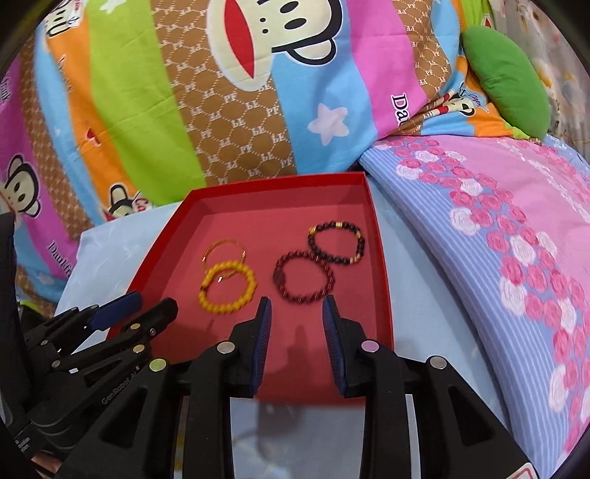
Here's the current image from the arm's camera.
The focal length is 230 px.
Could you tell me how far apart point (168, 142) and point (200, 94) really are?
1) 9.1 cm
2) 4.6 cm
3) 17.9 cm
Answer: 1)
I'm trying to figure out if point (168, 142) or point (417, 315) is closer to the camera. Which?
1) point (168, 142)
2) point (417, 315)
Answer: 2)
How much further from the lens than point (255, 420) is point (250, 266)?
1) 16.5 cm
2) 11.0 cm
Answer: 2)
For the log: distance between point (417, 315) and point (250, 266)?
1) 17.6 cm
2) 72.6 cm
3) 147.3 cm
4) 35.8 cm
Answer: 1)
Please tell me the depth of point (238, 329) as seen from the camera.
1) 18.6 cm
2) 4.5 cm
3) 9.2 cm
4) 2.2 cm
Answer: 3)
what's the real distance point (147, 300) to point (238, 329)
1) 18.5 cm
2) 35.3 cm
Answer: 1)
